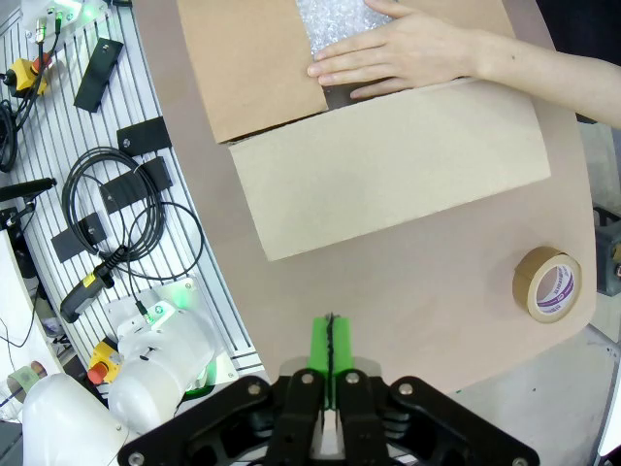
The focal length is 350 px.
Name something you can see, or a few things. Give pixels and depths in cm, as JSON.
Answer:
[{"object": "tape roll", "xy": [550, 283], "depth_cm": 43.7}]

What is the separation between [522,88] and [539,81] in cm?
2.2

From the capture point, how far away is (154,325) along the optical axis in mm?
567

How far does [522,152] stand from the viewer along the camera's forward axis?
32.0 centimetres

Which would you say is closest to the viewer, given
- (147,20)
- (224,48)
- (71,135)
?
(224,48)

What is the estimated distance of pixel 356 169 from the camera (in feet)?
1.10

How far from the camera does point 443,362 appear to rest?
0.51 m

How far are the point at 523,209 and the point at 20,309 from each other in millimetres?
1020

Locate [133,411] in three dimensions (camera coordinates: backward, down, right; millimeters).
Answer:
(-406, 240, -252)

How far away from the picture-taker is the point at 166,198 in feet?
1.96

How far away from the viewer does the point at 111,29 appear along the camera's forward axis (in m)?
0.52

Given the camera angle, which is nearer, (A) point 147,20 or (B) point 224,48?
(B) point 224,48

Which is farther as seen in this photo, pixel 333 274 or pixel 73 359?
pixel 73 359

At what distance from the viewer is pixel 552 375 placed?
1.53m

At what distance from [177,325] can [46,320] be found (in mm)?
455

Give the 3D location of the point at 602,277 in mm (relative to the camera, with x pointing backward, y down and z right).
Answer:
(-993, 135, 1120)

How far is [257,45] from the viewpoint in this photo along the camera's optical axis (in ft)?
1.02

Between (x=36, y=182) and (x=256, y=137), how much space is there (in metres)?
0.45
